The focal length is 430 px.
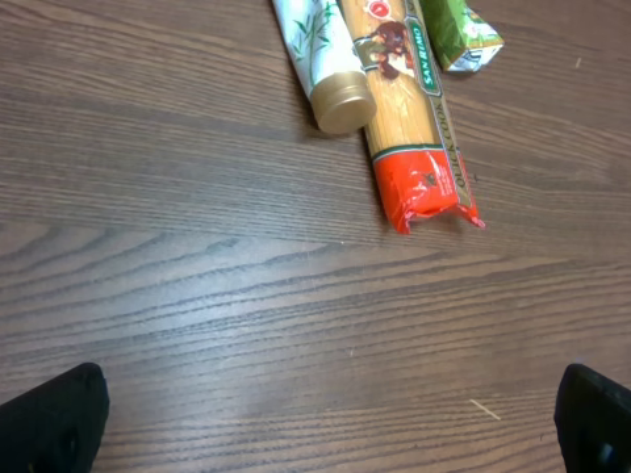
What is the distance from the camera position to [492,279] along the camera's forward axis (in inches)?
14.84

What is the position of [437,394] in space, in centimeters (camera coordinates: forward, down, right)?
(32.9, 12.3, 9.5)

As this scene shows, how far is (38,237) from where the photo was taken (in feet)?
0.848

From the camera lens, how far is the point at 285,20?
0.350 meters

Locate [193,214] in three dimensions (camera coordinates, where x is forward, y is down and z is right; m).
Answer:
(0.296, -0.015, -0.083)

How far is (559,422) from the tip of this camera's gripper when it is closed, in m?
0.051

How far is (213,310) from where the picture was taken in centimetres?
28.5

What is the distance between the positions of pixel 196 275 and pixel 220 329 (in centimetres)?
3.9

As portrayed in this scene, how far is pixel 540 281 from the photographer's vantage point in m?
0.398

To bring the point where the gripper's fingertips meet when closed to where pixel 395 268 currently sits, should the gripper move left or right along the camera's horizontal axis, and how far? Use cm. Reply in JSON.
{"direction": "right", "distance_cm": 6.3}

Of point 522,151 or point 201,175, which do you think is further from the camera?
point 522,151

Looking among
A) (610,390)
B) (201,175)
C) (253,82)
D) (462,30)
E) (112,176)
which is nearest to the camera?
(610,390)

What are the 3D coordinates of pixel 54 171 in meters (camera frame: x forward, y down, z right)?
(0.271, -0.041, -0.164)

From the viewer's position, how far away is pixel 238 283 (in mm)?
295

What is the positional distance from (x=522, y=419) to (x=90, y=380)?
0.364m

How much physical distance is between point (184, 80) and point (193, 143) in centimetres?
5.1

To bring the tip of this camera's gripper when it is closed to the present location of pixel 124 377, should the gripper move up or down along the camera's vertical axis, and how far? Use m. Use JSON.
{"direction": "down", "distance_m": 0.051}

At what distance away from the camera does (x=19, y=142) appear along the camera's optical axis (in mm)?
268

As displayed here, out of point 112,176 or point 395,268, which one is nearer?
point 112,176

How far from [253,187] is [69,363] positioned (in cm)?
16.2

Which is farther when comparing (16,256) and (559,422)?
(16,256)

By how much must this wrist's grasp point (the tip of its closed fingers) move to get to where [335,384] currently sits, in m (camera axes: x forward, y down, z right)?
(0.207, 0.071, 0.013)

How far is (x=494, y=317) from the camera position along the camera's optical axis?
0.368 meters

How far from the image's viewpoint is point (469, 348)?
0.350 metres

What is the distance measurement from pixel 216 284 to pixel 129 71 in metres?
0.164

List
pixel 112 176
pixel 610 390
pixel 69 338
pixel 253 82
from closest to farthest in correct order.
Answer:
pixel 610 390 → pixel 69 338 → pixel 112 176 → pixel 253 82

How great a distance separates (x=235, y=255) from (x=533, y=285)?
27.7cm
